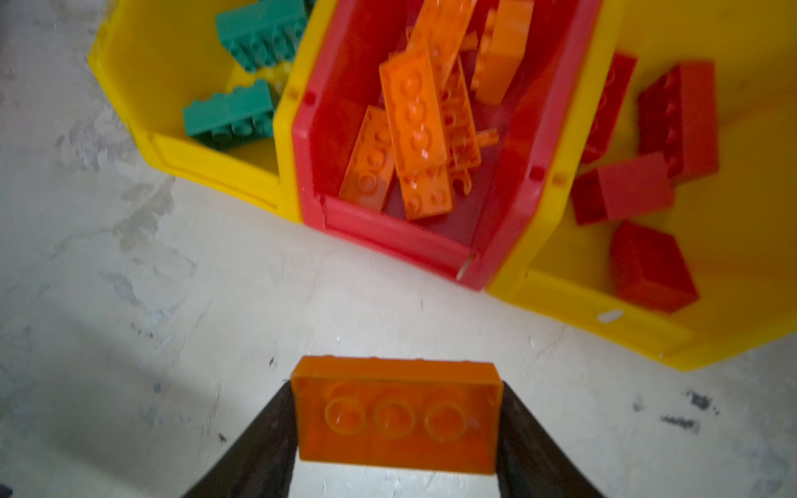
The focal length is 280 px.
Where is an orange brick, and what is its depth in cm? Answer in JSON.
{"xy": [372, 163], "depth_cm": 19.8}
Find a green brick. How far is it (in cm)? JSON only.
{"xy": [228, 120], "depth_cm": 18.8}
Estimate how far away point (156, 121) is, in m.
0.183
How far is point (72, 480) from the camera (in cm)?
21.7
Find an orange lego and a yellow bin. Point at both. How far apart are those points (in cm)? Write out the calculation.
Orange lego: pixel (411, 413), depth ≈ 8.0 cm
Yellow bin: pixel (162, 63), depth ≈ 17.6 cm
Gap in the image plane ≈ 21.5 cm
Depth gap = 17.6 − 8.0 = 9.6 cm
Distance = √(gap in the image plane² + depth gap²) = √(21.5² + 9.6²) = 23.5 cm
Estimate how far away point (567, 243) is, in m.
0.193
